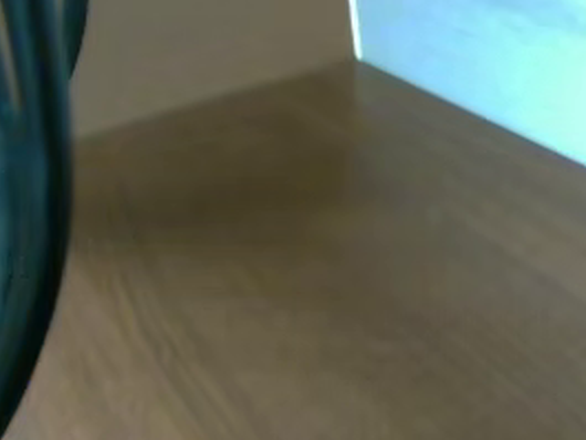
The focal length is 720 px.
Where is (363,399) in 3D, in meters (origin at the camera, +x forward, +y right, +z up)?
(0.434, 0.044, -0.110)

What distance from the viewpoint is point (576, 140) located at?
65.0 centimetres

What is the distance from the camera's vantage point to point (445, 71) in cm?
80.4

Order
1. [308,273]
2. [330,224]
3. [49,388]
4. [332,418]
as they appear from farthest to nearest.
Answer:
1. [330,224]
2. [308,273]
3. [49,388]
4. [332,418]

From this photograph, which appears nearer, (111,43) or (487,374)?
(487,374)

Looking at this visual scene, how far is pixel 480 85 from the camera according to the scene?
2.470 ft

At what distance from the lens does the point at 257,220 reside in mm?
638

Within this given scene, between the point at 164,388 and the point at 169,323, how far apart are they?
67mm

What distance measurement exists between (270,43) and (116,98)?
0.194m

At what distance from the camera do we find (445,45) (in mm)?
789

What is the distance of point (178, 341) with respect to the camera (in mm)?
509

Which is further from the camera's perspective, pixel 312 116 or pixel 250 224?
pixel 312 116

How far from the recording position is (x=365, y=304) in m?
0.516

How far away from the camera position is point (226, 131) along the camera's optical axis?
81.4 centimetres

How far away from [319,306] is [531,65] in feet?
1.090

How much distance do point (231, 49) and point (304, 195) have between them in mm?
291

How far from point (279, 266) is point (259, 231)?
2.37 inches

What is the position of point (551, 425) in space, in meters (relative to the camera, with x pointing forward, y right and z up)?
(0.390, 0.149, -0.119)

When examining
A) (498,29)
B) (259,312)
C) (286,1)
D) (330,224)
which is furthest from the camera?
(286,1)

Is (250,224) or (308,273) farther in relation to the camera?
(250,224)

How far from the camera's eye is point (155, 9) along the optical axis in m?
0.826

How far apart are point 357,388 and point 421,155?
323 millimetres

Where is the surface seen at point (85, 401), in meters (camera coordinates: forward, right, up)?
(0.471, -0.129, -0.116)
